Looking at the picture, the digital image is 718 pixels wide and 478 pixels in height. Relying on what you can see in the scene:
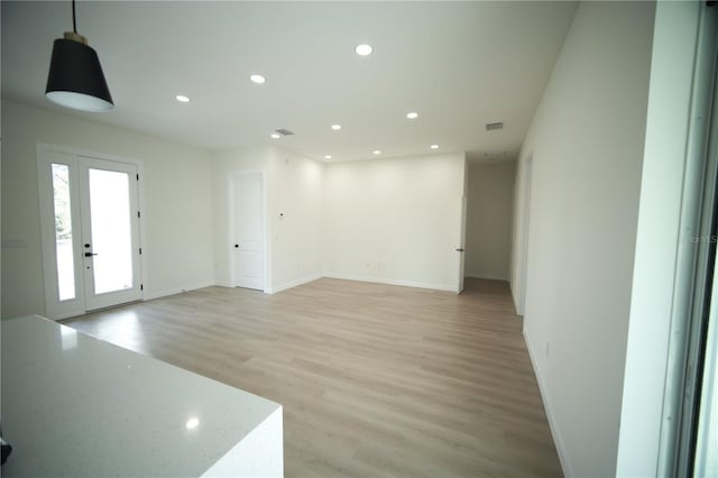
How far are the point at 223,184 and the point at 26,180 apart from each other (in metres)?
2.71

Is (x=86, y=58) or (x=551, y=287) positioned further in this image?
(x=551, y=287)

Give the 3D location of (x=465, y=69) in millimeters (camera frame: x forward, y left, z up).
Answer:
(2529, -989, 1586)

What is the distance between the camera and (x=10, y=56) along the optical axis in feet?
8.01

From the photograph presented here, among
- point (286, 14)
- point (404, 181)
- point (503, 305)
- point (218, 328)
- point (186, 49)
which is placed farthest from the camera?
point (404, 181)

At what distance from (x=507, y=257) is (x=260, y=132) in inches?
248

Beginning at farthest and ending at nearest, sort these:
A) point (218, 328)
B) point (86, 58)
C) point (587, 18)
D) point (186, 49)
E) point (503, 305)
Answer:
point (503, 305), point (218, 328), point (186, 49), point (587, 18), point (86, 58)

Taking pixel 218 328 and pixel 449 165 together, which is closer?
pixel 218 328

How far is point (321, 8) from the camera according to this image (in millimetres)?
1845

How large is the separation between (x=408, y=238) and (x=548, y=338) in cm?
405

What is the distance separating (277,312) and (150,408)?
363 cm

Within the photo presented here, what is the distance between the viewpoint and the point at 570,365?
5.42 ft

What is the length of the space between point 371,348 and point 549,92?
126 inches

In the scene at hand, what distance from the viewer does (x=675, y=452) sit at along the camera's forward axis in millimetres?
948

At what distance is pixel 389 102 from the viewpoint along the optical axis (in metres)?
3.27

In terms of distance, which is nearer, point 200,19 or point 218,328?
point 200,19

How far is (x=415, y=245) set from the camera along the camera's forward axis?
20.1 feet

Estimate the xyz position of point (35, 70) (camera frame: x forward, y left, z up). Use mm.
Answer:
(2666, 3184, 1661)

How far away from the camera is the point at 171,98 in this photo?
10.8 ft

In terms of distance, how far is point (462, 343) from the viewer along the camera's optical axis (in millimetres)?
3270

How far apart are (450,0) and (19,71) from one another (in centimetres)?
405

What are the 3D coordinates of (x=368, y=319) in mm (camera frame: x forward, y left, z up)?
(4070, -143, -1205)

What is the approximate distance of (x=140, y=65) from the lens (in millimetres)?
2598
